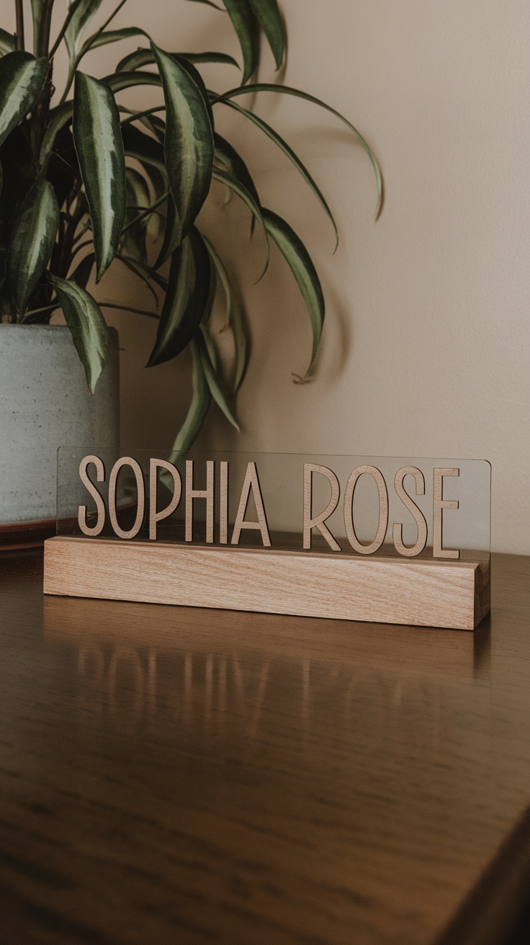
Please tell me the depth of the clear acrylic panel at (284,500) as seen from the camera. In inches, please.
Answer: 29.6
From where this photo was taken, how far away is the green plant leaf at (186,140), in inches?
Answer: 30.4
How far is the laser-cut wooden letter at (309,505) from where the picture was taken, in inches?
Answer: 28.9
Please report the distance between the lens and the point at (392,615). In inches, please.
Answer: 27.7
Along the viewing direction, how far away is the point at (361,407), in inches?
Answer: 38.7
Does the point at (375,149) lie beyond 20 in of the camera? Yes or no?
Answer: yes
Need depth of the point at (421,135) from the camera. In inches, please.
Answer: 37.0
What is the direct line distance between the green plant leaf at (186,140) and the clear acrylic panel at (284,500), in inches?
Answer: 9.0
